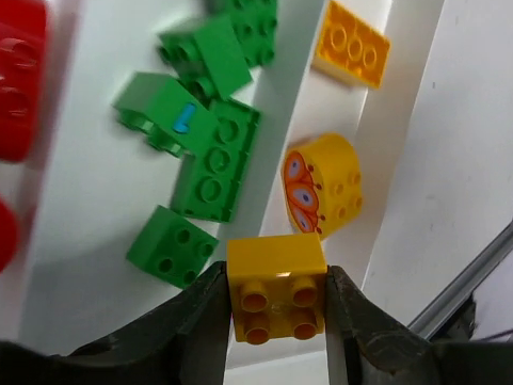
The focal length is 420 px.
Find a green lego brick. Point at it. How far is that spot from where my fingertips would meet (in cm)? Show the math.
Where the fingertips would meet: pixel (278, 274), depth: about 14.9 cm
Green lego brick: pixel (170, 250), depth: about 20.2 cm
Forward = object depth - fingertip depth = 20.2 - 14.9 = 5.3 cm
Right of the fingertips: about -5.4 cm
Down from the fingertips: about -0.6 cm
Total distance = sqrt(forward^2 + right^2 + down^2) = sqrt(5.3^2 + (-5.4)^2 + (-0.6)^2) = 7.6 cm
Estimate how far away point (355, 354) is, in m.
0.074
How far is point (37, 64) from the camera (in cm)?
14.5
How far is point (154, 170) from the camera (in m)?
0.206
